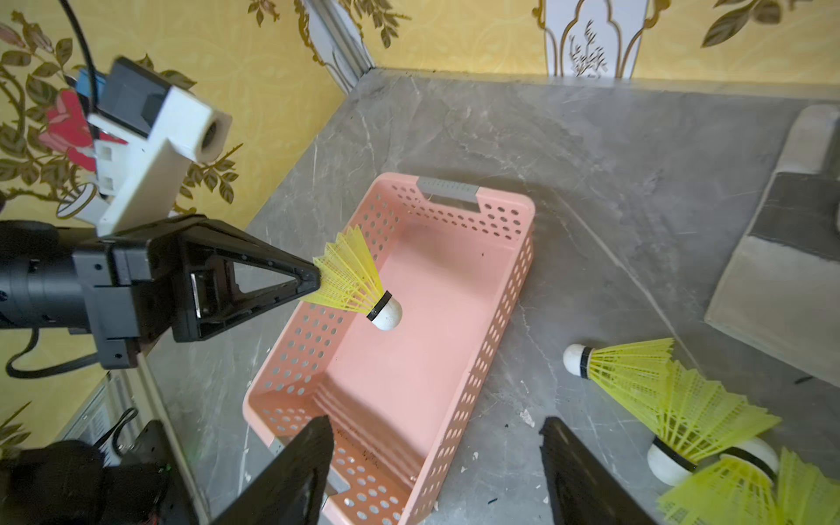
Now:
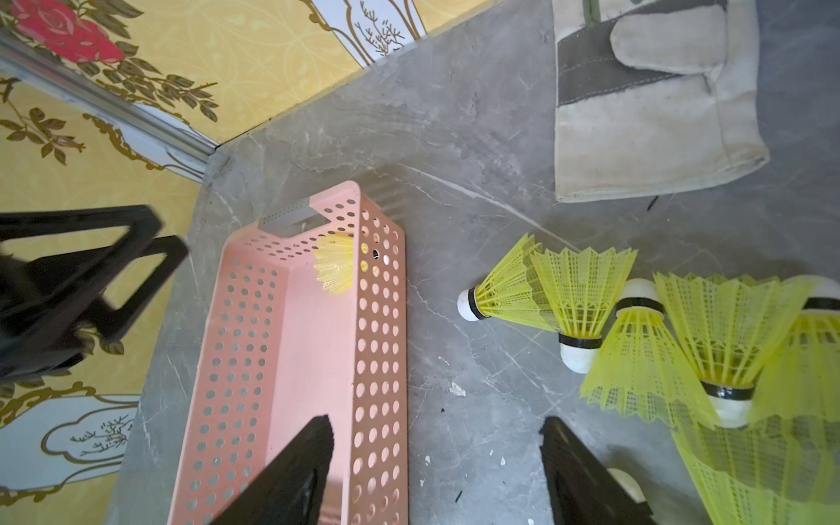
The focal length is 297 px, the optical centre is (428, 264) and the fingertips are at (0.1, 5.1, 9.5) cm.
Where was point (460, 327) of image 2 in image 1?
[552, 368]
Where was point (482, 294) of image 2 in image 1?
[598, 361]
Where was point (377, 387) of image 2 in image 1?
[474, 381]
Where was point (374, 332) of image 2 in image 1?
[492, 338]
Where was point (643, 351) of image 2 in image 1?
[733, 498]
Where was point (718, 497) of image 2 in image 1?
out of view
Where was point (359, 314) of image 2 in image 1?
[493, 322]
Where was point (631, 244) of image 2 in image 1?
[763, 404]
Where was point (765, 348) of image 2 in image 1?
out of view
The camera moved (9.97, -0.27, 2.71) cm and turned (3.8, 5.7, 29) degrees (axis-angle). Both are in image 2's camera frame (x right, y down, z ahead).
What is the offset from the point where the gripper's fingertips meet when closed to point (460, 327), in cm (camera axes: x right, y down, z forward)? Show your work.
Match in image 1: (552, 368)
Lens distortion: small
With the camera's turn undone = (552, 368) rotated by (-3.8, -5.7, -29) degrees = (560, 320)
Disparity in x = 560 - 460 = 100 px
Pixels from centre = 560 - 428 = 132 px
Depth = (focal length * move right - pixels from centre * move ahead) / disparity = (297 * 9.97 - 132 * 2.71) / 100 = (2961.09 - 357.72) / 100 = 2603.37 / 100 = 26.0 cm
Right of the camera: about 2.7 cm
Down from the camera: about 5.1 cm
From the fingertips = (right, down, depth) - fingertips = (2.7, 5.1, 26.0) - (0.1, 5.1, 9.5) = (2.6, 0.0, 16.5) cm
Between the fingers? no
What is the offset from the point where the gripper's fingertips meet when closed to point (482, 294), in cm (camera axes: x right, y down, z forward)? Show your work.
Match in image 1: (598, 361)
Lens distortion: small
With the camera's turn undone = (598, 361) rotated by (-3.8, -5.7, -29) degrees = (592, 292)
Disparity in x = 592 - 482 = 110 px
Pixels from centre = 592 - 428 = 164 px
Depth = (focal length * move right - pixels from centre * move ahead) / disparity = (297 * 9.97 - 164 * 2.71) / 110 = (2961.09 - 444.44) / 110 = 2516.65 / 110 = 22.9 cm
Right of the camera = (x - centre x) * depth / focal length = (482 - 428) * 22.9 / 297 = 4.2 cm
Down from the camera = (y - centre y) * depth / focal length = (294 - 264) * 22.9 / 297 = 2.3 cm
From the fingertips = (right, down, depth) - fingertips = (4.2, 2.3, 22.9) - (0.1, 5.1, 9.5) = (4.1, -2.8, 13.4) cm
Between the fingers? no
